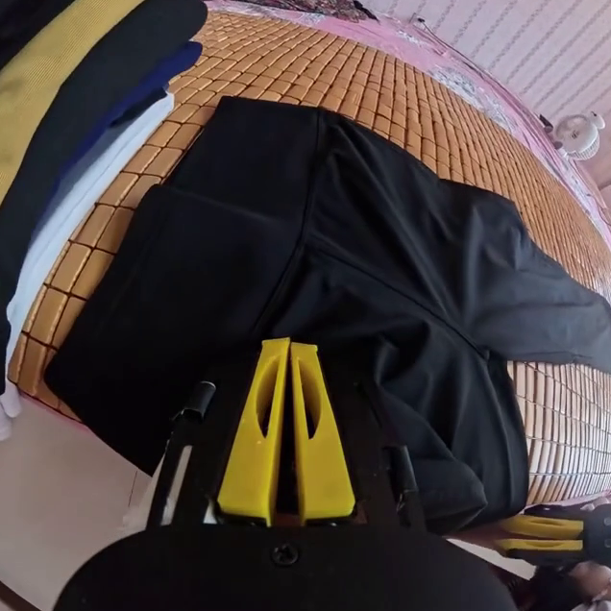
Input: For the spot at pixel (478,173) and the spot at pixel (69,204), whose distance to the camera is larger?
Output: spot at pixel (478,173)
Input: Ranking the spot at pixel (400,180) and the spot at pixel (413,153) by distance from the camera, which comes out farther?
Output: spot at pixel (413,153)
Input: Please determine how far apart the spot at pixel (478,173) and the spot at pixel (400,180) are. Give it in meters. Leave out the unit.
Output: 0.240
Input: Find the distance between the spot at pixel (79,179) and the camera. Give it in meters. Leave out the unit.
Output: 0.168
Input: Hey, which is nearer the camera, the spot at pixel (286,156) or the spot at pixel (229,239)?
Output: spot at pixel (229,239)
